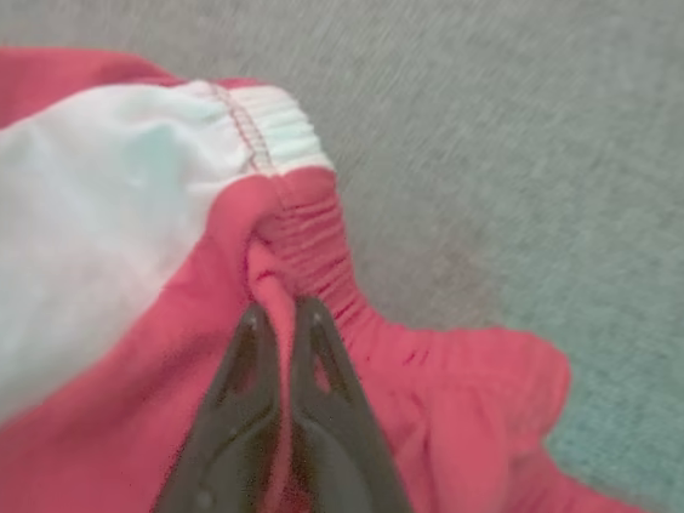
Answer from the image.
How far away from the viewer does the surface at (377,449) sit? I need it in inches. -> 3 in.
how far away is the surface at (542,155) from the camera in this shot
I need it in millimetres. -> 137 mm.
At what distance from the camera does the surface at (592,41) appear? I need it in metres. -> 0.15 m.
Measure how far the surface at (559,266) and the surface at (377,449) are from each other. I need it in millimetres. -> 75 mm.
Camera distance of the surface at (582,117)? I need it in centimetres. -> 14 cm.
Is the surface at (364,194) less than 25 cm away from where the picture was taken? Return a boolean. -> True
